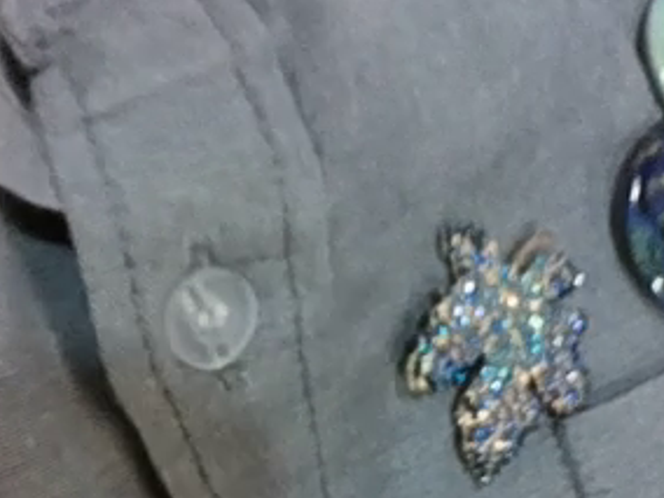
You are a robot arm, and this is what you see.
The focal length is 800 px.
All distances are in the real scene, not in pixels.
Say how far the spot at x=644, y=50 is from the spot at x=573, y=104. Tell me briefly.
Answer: ~25mm
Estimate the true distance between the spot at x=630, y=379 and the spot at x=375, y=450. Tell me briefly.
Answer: 51mm or so.
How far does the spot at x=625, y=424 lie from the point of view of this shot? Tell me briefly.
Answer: Roughly 135mm.
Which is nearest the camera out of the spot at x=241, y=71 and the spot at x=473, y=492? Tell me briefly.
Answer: Going with the spot at x=241, y=71.
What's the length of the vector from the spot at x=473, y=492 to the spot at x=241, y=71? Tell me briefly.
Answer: Around 76mm.
